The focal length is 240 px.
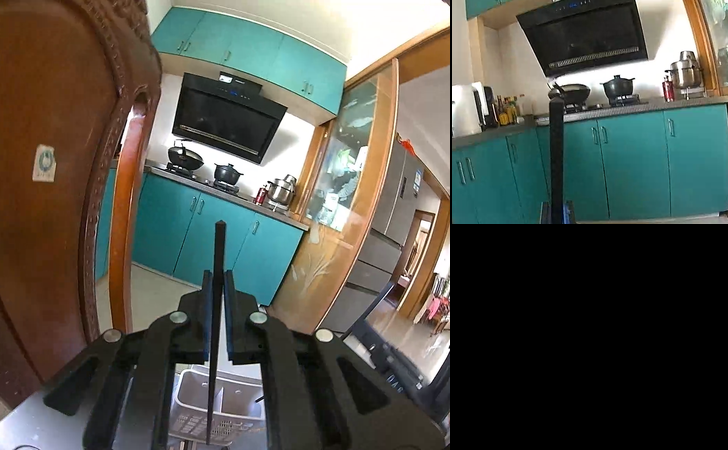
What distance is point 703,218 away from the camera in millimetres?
1368

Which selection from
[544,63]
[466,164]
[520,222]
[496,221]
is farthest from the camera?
[544,63]

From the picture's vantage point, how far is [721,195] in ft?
4.35

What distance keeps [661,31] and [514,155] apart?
1.50m

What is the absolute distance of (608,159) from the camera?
1.49 m

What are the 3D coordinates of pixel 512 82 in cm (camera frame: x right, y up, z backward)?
(-71.7, 28.8, -215.9)

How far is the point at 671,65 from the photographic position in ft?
5.71

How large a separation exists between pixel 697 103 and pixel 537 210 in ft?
3.90

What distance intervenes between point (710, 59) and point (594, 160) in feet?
3.74

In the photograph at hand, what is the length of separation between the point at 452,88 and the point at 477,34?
3.118ft

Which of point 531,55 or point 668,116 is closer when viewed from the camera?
point 668,116

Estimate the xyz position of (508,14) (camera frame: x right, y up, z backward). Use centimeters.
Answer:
(-68.6, 88.7, -191.0)

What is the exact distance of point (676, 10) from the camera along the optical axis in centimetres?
183.5

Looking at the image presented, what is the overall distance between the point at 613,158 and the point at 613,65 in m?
0.81

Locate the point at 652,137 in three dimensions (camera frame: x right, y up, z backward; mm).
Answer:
(384, -148, -1420)

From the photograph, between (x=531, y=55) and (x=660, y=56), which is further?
(x=531, y=55)

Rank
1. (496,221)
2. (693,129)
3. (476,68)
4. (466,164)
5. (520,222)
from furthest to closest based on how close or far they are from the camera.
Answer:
(476,68) → (693,129) → (520,222) → (496,221) → (466,164)

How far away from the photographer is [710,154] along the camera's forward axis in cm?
133.6

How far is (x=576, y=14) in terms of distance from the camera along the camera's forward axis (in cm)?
168.4

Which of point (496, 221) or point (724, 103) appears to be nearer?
point (496, 221)

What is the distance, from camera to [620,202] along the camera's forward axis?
148.7cm

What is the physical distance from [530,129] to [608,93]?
60.8 cm

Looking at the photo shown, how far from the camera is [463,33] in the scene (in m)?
1.70
